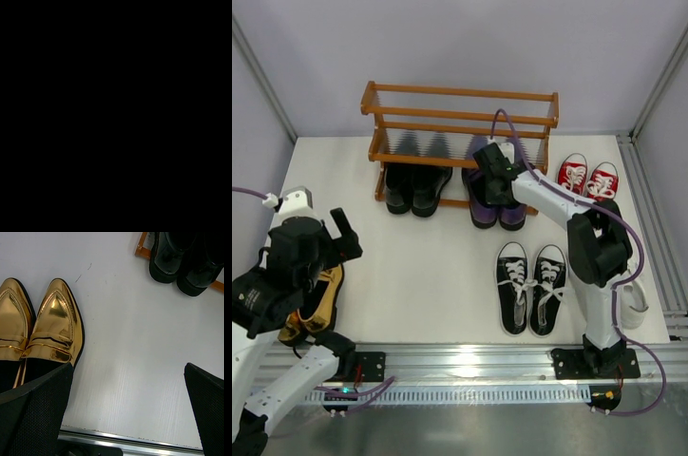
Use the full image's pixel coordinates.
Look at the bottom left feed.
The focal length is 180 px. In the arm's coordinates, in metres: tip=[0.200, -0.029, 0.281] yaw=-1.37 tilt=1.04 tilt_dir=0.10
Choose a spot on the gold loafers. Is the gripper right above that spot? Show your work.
Gold loafers: pixel (30, 327)
Spot straight below the gripper: (108, 371)
Gap right in the picture ~ -0.156 m
Gap up in the picture ~ 0.085 m
Picture right, in the arm's axes = (cos(yaw), sin(yaw)) = (cos(-1.37), sin(-1.37)) = (0.199, -0.980)
Picture up, in the arm's axes = (-sin(yaw), cos(yaw)) = (0.980, 0.199)
Move = gap right * picture right + gap up * picture up = -0.156 * (0.199, -0.980) + 0.085 * (0.980, 0.199) = (0.052, 0.170) m
Goal = tip + move = (0.200, -0.029) + (0.052, 0.170) = (0.252, 0.141) m
Distance to move = sqrt(0.052**2 + 0.170**2) = 0.178 m
Lined up (within 0.02 m)? 0.178 >= 0.02, so no
